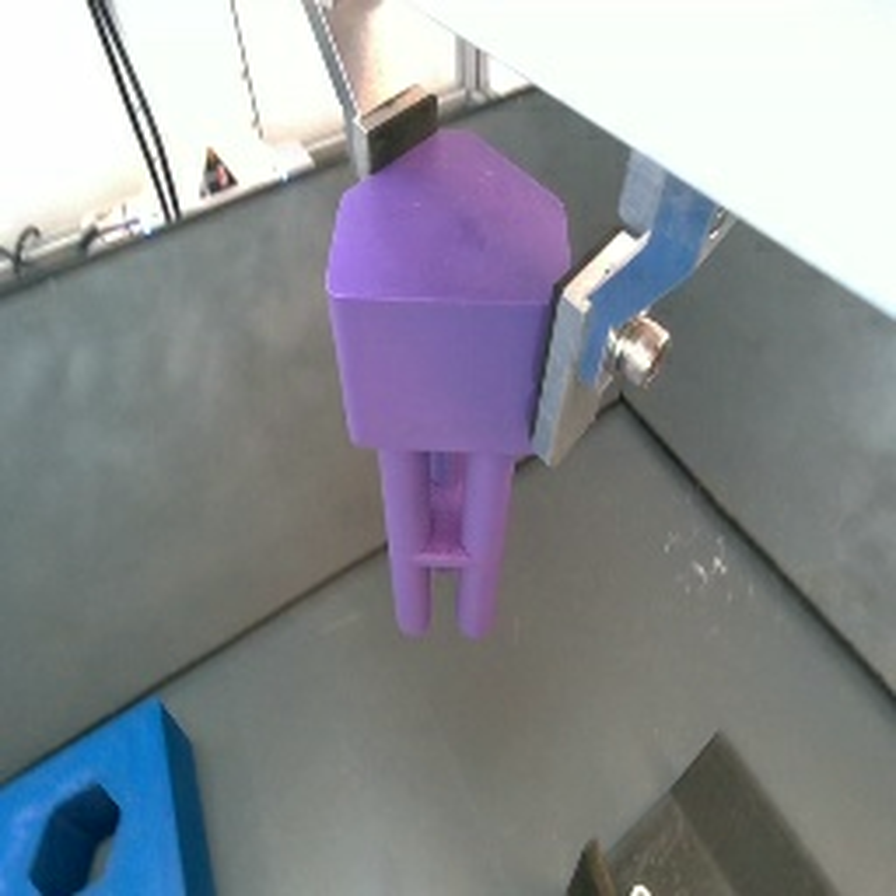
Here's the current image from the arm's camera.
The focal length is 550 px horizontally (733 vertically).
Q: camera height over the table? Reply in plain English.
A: It's 34.3 cm up.
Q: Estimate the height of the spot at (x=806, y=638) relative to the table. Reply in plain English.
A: It's 0.0 cm up.
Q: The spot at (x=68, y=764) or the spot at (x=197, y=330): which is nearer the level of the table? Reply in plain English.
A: The spot at (x=68, y=764) is lower.
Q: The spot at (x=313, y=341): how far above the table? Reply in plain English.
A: It's 9.8 cm up.
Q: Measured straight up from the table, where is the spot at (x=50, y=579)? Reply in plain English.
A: It's 6.3 cm up.
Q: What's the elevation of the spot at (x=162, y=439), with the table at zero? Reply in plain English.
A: It's 9.0 cm up.
